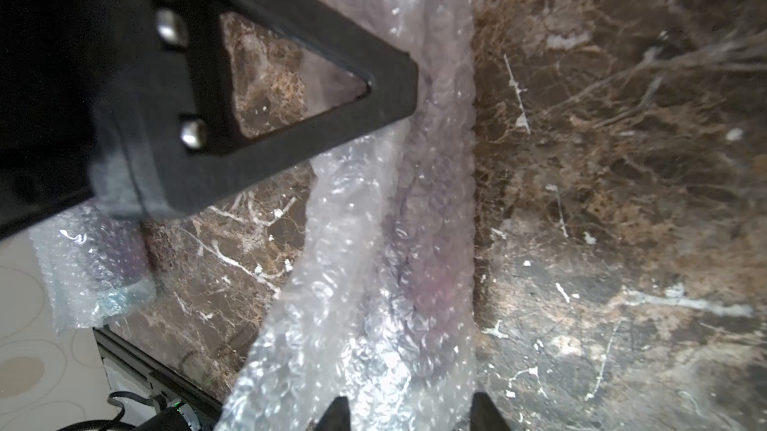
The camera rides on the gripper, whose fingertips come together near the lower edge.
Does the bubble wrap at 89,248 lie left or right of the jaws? left
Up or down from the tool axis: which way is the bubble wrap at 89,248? down
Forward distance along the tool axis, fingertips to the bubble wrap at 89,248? 201 millimetres
